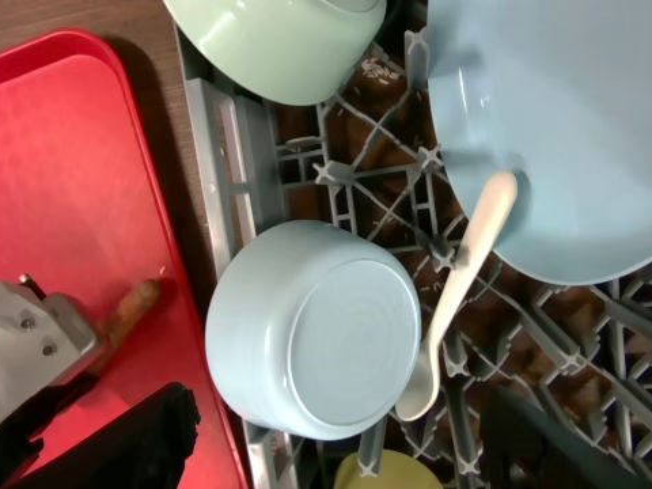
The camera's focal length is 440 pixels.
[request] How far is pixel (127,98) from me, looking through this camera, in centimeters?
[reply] 31.1cm
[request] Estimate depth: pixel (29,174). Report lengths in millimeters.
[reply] 353mm
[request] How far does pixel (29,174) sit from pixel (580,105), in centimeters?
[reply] 38.3cm
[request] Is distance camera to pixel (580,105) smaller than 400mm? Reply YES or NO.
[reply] YES
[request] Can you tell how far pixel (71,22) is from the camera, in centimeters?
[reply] 33.3cm
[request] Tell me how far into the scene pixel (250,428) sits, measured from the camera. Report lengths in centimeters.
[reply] 23.4cm
